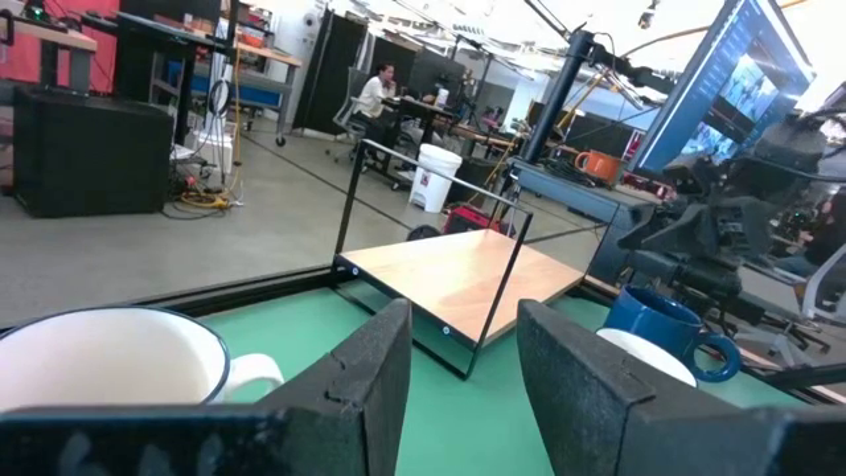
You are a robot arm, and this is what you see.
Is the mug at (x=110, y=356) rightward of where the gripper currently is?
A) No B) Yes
A
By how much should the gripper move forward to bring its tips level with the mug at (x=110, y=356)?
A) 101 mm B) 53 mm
B
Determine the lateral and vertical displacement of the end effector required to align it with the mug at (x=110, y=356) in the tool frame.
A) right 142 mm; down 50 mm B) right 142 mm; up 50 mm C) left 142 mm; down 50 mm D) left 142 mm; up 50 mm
C
